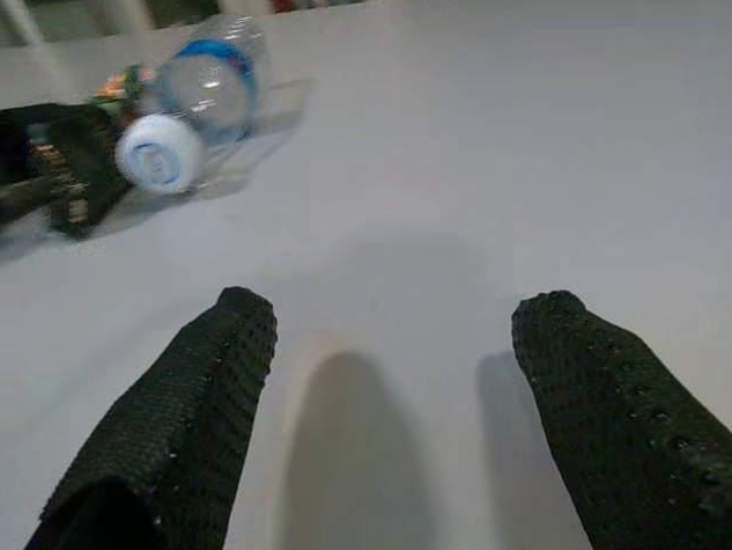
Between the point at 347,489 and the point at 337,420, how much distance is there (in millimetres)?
19

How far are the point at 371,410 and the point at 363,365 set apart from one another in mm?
16

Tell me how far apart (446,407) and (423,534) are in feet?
0.104

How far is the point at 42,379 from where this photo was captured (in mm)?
155

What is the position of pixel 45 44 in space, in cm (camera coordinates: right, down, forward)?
(-46.5, -33.4, 68.5)

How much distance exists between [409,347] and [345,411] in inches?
1.06

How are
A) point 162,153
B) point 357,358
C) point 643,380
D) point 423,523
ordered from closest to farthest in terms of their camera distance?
point 643,380 < point 423,523 < point 357,358 < point 162,153

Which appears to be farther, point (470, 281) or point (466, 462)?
point (470, 281)

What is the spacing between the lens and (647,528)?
6.2 cm

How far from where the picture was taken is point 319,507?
0.107m

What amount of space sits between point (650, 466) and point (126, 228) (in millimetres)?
226

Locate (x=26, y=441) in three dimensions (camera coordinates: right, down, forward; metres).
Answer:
(-0.097, 0.048, 0.136)

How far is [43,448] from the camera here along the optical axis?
0.438ft

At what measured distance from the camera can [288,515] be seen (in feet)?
0.351

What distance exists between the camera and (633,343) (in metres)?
0.074

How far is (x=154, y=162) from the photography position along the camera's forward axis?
0.206m

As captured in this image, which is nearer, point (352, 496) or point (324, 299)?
point (352, 496)

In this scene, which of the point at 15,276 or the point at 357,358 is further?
the point at 15,276

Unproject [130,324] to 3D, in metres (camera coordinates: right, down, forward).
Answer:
(-0.084, 0.018, 0.168)

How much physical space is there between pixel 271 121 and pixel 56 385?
0.670ft

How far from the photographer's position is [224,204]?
226mm

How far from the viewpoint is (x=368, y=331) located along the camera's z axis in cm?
14.7

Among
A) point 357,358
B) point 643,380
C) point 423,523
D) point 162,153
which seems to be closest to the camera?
point 643,380
